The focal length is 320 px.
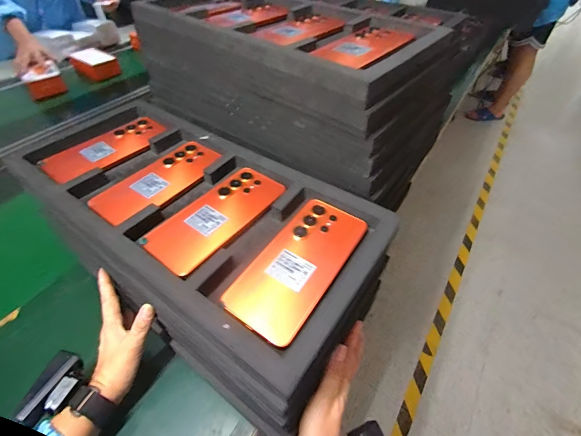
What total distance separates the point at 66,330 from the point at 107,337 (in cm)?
17.5

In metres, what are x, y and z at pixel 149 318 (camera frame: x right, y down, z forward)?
(-0.162, 0.114, 0.374)

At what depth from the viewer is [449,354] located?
1.168 metres

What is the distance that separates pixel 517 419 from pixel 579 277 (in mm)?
749

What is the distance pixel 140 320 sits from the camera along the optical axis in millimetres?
372

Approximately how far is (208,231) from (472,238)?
1503 millimetres

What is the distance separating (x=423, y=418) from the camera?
1.046 m

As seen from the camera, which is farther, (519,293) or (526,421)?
(519,293)

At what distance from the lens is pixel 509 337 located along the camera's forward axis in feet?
3.816

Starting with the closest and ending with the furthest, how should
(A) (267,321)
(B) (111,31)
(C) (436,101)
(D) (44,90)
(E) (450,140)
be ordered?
(A) (267,321), (C) (436,101), (D) (44,90), (B) (111,31), (E) (450,140)

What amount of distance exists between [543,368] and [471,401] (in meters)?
0.278

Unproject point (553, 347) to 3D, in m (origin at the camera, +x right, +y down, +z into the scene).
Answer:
(0.902, 0.438, 1.125)

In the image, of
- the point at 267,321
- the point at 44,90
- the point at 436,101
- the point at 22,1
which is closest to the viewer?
the point at 267,321

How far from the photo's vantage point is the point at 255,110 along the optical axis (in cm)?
47.7

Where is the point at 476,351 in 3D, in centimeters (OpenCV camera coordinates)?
(65.6, 46.6, 115.6)

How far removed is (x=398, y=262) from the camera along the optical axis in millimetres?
1418

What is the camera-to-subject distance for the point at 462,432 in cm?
102.2

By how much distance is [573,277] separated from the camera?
4.415ft

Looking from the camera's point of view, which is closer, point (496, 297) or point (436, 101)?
point (436, 101)

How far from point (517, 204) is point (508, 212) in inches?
3.79

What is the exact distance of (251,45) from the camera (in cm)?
39.6

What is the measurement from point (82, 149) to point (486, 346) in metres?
1.334
